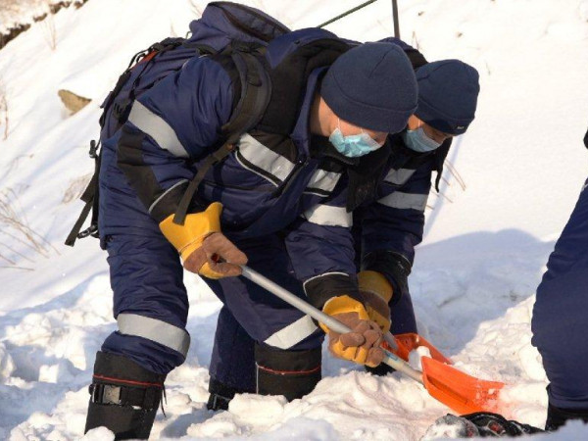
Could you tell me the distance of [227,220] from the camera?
309 cm

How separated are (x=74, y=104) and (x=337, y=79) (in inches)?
272

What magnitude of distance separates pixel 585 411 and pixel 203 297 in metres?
2.87

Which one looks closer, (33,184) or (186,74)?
(186,74)

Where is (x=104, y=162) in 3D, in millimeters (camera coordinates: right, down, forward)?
(-663, -204, 3138)

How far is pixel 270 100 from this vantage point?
275cm

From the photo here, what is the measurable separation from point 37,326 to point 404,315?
185cm

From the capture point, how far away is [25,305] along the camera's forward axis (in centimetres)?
546

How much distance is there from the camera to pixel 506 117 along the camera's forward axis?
20.3 feet

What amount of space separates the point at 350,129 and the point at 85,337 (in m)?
2.06

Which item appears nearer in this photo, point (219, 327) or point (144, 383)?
point (144, 383)

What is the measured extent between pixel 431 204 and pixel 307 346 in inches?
103

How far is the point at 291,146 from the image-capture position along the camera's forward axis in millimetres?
2863

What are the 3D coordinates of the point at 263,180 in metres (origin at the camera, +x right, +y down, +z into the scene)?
(-0.10, -0.13, 2.97)

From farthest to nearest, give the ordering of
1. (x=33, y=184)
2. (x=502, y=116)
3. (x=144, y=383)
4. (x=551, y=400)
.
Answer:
(x=33, y=184), (x=502, y=116), (x=144, y=383), (x=551, y=400)

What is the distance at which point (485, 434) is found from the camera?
2409 mm

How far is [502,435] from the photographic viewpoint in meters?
2.40

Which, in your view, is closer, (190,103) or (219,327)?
(190,103)

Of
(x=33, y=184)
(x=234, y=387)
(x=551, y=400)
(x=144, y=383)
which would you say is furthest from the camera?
(x=33, y=184)

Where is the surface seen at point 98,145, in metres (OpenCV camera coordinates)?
(-0.75, -0.29, 3.44)

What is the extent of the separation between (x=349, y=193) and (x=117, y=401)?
105cm

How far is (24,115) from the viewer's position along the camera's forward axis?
10028 millimetres

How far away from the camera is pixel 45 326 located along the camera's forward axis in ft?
14.4
